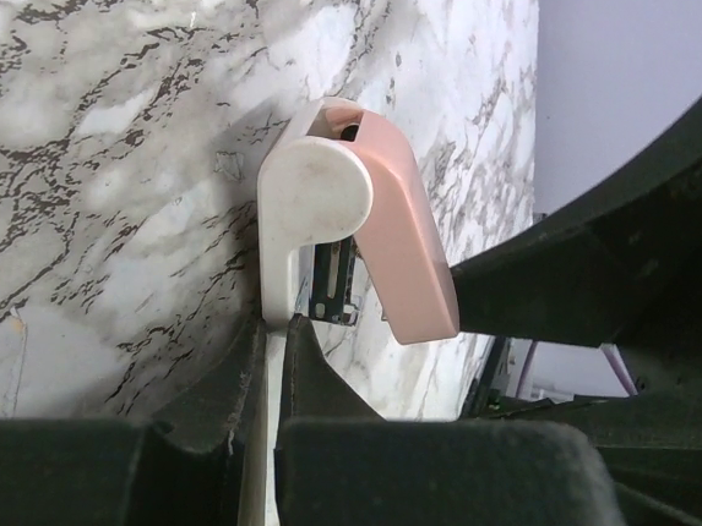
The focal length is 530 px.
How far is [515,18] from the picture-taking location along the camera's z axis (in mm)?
431

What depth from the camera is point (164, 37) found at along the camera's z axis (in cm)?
11.0

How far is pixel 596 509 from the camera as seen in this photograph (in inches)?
1.26

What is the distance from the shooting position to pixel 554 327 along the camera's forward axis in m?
0.176

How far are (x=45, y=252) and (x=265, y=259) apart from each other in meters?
0.051

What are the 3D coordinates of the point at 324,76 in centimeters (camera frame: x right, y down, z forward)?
(-0.9, -6.1, 17.3)

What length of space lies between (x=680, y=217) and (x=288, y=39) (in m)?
0.120

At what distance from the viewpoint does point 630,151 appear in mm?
591

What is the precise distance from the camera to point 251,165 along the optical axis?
14.2 cm

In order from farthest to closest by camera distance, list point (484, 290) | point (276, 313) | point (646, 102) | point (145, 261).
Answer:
point (646, 102) → point (484, 290) → point (276, 313) → point (145, 261)

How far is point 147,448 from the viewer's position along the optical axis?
3.3 centimetres

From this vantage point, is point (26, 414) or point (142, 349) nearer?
point (26, 414)

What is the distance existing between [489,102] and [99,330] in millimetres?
342

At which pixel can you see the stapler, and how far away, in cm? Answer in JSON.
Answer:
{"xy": [339, 226], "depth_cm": 12.1}

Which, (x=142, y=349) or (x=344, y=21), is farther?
(x=344, y=21)

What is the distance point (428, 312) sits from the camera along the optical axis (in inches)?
5.31

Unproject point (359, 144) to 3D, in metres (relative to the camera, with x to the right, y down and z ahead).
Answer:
(0.001, -0.025, 0.113)

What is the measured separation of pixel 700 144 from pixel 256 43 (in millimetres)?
120
